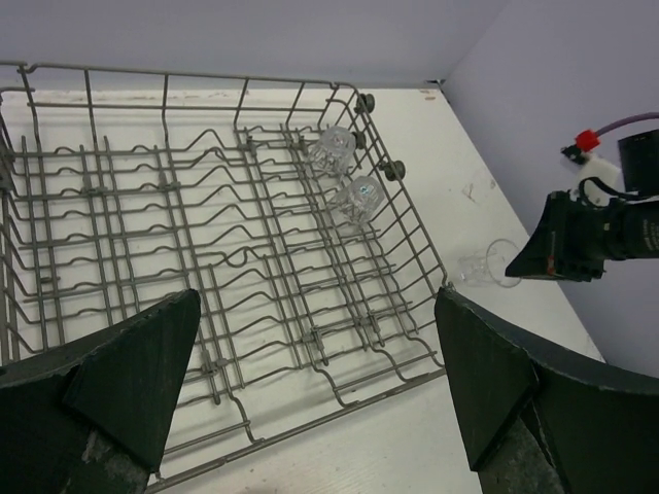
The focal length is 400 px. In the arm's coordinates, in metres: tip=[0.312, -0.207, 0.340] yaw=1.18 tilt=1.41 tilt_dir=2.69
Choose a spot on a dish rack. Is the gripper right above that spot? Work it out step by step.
Dish rack: at (151, 184)
Going straight down, the gripper lands at: (202, 432)
Error right in the picture ≈ -0.108 m
Error up in the picture ≈ 0.272 m
Picture right, in the arm's axes = (cos(yaw), sin(yaw)) = (cos(1.18), sin(1.18)) = (0.381, 0.925)
Picture up, in the arm's axes = (-sin(yaw), cos(yaw)) = (-0.925, 0.381)
Move = error right · picture right + error up · picture up = -0.108 · (0.381, 0.925) + 0.272 · (-0.925, 0.381) = (-0.293, 0.004) m
Goal = tip + move = (0.312, -0.207) + (-0.293, 0.004) = (0.019, -0.203) m
Distance to move = √((-0.293)² + 0.004²) = 0.293 m
Lined up (within 0.02 m)? 0.293 ≥ 0.02, so no
